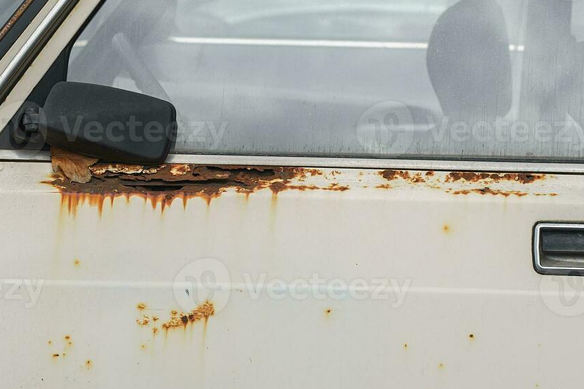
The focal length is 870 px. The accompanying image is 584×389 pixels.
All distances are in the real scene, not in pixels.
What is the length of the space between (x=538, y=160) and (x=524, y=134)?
0.19ft

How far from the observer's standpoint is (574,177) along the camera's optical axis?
5.68 ft

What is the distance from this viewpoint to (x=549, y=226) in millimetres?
1650

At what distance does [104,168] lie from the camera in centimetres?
170

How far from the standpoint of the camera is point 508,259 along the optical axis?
163 cm

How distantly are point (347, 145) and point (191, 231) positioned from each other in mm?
368

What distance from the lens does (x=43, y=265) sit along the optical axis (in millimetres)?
1622

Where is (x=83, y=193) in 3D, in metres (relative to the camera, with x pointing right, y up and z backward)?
(-0.40, 0.00, -1.66)

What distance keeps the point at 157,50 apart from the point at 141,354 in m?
0.63

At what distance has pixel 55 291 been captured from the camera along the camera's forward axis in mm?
1614

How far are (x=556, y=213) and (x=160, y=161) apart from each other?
29.7 inches

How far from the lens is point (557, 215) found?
165cm

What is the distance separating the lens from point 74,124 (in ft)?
5.25

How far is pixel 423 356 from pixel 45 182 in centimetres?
79

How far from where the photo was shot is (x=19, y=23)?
1723 millimetres

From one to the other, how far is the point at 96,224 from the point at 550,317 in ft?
2.79

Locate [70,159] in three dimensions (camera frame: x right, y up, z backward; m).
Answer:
(-0.44, 0.07, -1.70)

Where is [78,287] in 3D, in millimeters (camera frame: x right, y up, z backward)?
(-397, -173, -1614)
